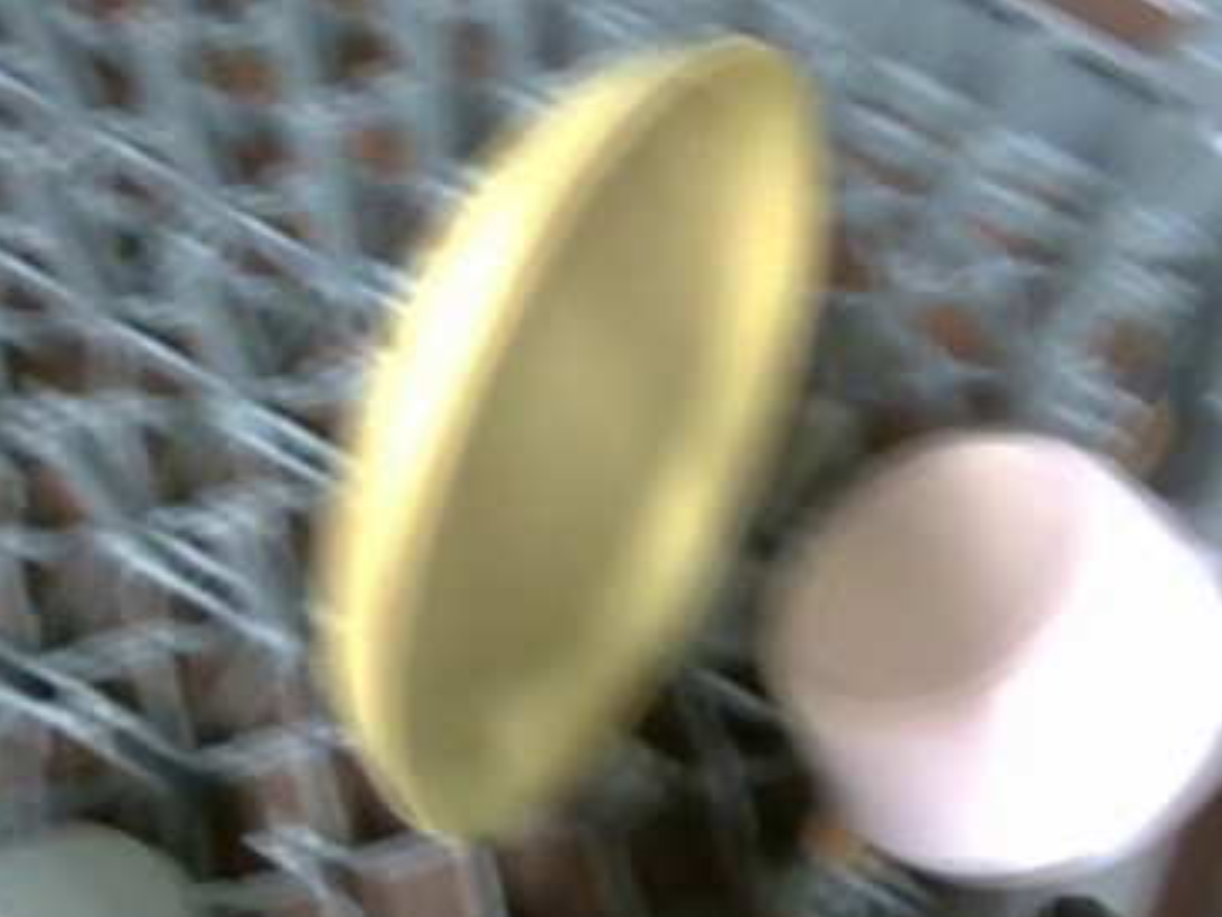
Can you estimate how wide the white cup at (1015, 636) actually is, in m? Answer in JSON. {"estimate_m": 0.113}
Please report the distance between the lens and the white cup at (1015, 636). Give it in m. Answer in JSON. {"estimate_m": 0.247}
